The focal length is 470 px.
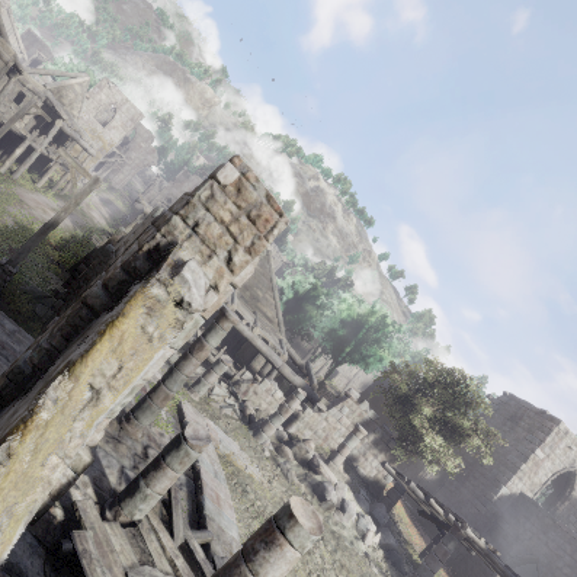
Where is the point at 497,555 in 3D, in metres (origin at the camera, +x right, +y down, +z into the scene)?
(7.69, 9.93, 20.52)

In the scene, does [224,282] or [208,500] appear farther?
[208,500]

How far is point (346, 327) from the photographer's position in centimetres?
3814

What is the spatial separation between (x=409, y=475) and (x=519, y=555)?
7773mm

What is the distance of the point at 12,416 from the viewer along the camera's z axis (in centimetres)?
521

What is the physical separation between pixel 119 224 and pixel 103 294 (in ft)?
163

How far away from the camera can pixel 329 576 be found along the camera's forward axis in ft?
52.9

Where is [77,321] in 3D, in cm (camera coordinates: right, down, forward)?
(-297, 46, 628)

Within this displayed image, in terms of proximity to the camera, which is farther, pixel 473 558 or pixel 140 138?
pixel 140 138

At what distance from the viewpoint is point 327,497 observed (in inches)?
773

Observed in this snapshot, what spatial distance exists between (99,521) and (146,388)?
842cm

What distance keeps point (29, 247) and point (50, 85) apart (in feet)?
74.8

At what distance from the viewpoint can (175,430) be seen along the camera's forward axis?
14946 millimetres

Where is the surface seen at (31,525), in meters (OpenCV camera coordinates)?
(-3.83, 3.46, 6.92)

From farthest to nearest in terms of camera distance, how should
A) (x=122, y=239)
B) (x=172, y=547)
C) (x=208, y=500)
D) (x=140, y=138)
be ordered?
(x=140, y=138) → (x=122, y=239) → (x=208, y=500) → (x=172, y=547)

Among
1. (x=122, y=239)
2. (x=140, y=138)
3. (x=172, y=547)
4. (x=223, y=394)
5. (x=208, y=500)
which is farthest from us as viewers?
(x=140, y=138)

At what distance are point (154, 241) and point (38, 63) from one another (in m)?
84.5

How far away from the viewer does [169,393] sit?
12.0 metres

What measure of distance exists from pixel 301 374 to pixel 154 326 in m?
23.8

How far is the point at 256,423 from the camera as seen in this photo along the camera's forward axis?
69.9 ft

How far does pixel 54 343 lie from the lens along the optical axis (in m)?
6.25

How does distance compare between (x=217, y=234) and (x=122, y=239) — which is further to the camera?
(x=122, y=239)

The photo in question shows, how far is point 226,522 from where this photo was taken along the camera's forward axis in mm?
11888
